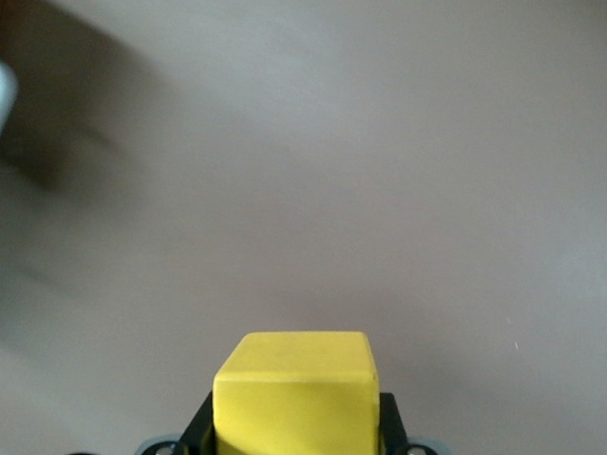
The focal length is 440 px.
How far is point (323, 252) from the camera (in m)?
0.45
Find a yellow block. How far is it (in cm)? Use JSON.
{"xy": [293, 393], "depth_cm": 13.3}
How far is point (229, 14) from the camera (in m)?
0.42
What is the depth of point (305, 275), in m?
0.46
